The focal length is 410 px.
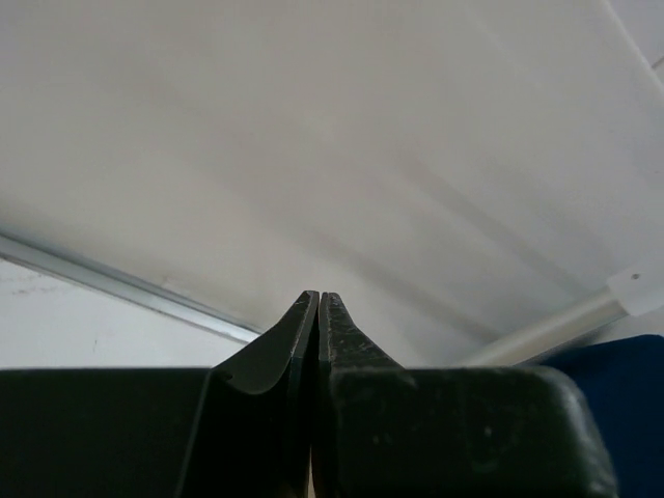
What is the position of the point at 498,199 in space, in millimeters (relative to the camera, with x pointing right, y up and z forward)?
(194, 65, 481)

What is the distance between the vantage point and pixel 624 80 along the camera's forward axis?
38.7 cm

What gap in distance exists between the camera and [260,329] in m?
0.632

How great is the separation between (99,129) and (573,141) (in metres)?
0.490

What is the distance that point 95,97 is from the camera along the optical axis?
37.6cm

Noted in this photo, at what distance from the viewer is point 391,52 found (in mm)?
358

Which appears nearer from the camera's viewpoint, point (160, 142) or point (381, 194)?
point (160, 142)

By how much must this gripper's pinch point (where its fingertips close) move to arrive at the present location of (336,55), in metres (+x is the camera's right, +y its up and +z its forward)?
(0.007, 0.193, 0.208)

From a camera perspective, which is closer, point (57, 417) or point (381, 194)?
point (57, 417)

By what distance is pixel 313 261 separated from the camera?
54.1 centimetres

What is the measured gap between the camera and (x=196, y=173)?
1.442 feet

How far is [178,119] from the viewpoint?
1.296 feet

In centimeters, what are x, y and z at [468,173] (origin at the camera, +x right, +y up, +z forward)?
(14.9, 9.1, 45.2)

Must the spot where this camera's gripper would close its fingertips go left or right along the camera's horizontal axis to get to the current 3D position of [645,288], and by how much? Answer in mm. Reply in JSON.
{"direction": "right", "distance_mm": 175}

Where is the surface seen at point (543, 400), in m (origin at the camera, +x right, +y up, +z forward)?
(0.017, -0.012, 0.032)

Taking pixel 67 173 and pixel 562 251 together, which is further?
pixel 562 251

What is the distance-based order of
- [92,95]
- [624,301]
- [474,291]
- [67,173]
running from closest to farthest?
[624,301] → [92,95] → [67,173] → [474,291]

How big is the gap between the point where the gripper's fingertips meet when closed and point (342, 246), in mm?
376

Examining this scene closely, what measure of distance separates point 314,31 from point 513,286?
17.53 inches

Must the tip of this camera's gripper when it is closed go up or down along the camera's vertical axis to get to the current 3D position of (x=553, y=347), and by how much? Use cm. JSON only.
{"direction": "down", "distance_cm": 4.2}

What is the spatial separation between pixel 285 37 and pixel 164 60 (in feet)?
0.360

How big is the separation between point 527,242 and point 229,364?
0.531m

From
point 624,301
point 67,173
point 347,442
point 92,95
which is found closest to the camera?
point 347,442

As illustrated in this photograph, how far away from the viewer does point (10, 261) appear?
472 mm

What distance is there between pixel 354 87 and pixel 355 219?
0.161 meters

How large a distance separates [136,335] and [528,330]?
0.454 meters

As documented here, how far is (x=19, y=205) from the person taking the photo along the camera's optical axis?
0.466 metres
